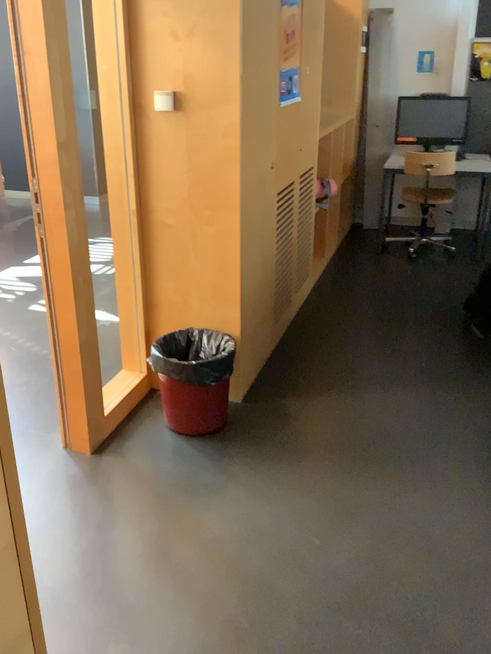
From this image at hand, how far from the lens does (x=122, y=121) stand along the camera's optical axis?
2.63 meters

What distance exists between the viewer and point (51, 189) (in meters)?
2.22

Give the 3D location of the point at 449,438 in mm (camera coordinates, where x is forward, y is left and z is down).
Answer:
(2766, -877, 481)

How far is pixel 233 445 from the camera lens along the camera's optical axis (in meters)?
2.71

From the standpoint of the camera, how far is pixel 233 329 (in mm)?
2904

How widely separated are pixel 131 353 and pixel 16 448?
731 mm

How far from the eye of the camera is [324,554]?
2.12 m

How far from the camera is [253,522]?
2265mm

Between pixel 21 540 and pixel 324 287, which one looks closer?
pixel 21 540

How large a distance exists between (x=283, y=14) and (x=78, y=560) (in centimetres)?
260

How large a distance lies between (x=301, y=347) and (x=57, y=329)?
1.56 meters

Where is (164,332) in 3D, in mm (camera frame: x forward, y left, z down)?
(3010, 386, 25)

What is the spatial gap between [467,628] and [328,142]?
3.73 meters

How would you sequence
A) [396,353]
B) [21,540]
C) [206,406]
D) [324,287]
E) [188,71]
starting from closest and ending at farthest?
[21,540]
[188,71]
[206,406]
[396,353]
[324,287]

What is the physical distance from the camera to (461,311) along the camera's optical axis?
13.2 ft

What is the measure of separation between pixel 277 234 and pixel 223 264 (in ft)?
2.45

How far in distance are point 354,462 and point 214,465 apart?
22.2 inches

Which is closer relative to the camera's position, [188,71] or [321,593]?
[321,593]

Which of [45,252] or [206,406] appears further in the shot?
[206,406]

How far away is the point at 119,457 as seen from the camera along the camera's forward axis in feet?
8.60

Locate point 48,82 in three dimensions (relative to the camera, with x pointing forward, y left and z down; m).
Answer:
(2.07, 0.66, -0.82)

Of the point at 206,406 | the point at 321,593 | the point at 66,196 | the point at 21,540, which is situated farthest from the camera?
the point at 206,406

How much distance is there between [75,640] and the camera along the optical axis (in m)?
1.80
